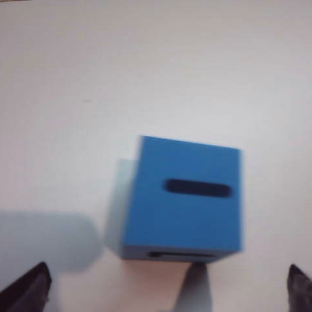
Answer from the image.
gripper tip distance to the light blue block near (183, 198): 4.0 cm
